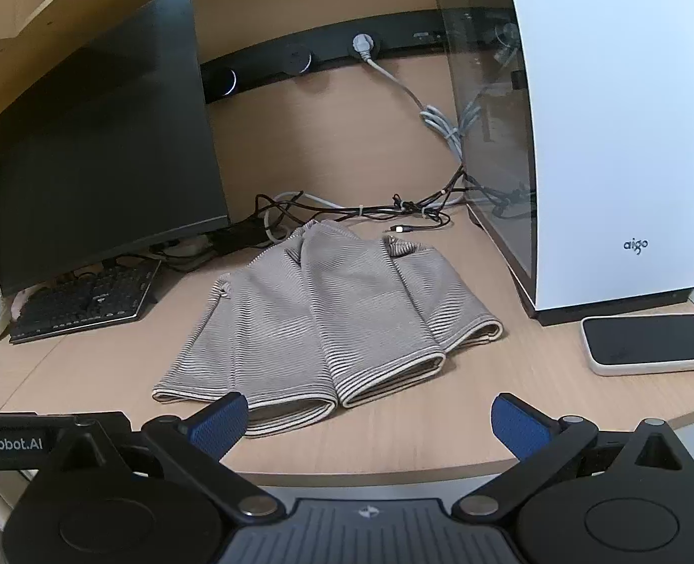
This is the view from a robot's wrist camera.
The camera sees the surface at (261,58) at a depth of 610 mm.
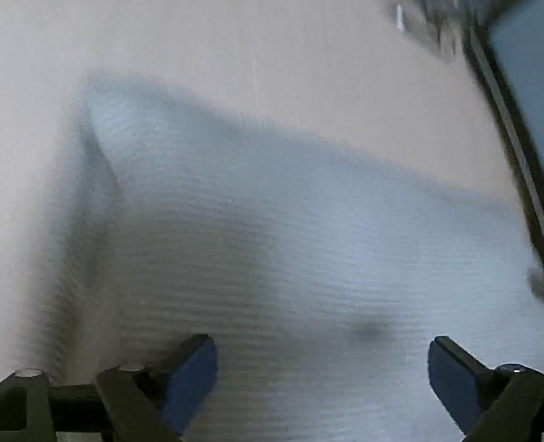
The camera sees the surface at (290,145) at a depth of 293 mm.
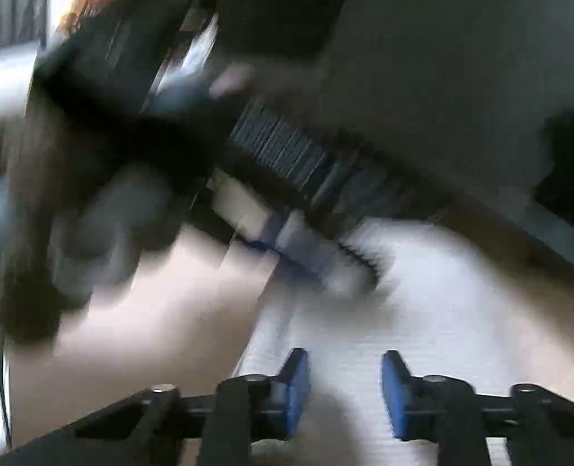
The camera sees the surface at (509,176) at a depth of 261 mm.
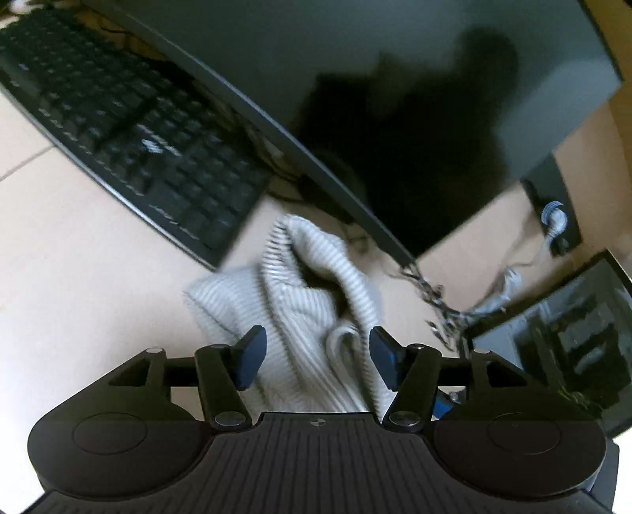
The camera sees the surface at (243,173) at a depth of 276 mm.
